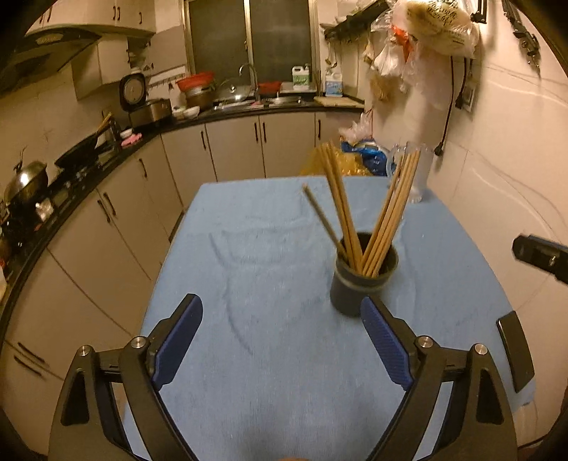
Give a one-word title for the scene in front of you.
Kitchen
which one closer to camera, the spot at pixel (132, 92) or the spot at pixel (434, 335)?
spot at pixel (434, 335)
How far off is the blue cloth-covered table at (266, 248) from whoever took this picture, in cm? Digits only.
42.0
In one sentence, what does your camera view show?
My gripper is over a blue table with a dark cup of wooden sticks on it, in a kitchen with pale cabinets and dark countertops.
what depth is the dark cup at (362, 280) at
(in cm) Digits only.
26.2
